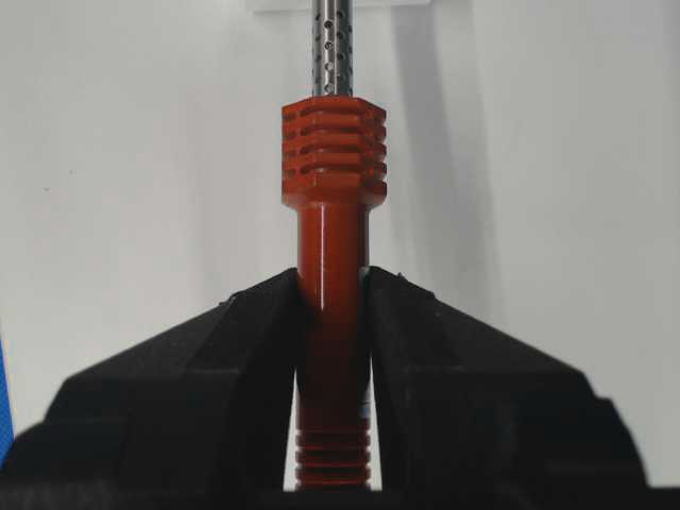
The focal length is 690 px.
How far does the camera sit from point (489, 415)?
Answer: Roughly 7.4 centimetres.
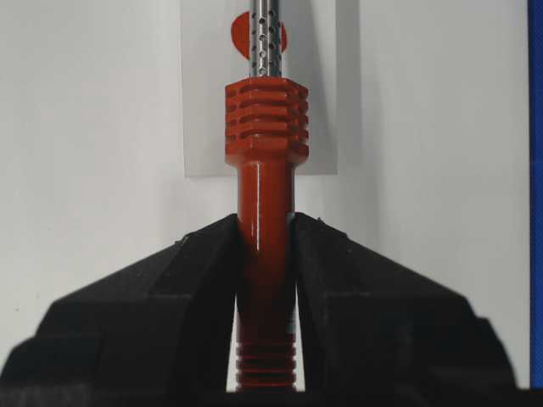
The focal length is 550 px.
How far does the camera sit from point (349, 82)?
Answer: Roughly 21.3 centimetres.
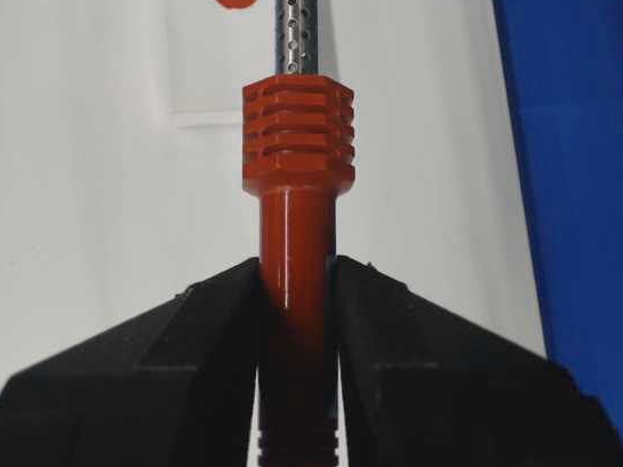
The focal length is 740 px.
How far does the camera sit from point (413, 357)?
Answer: Roughly 8.6 centimetres.
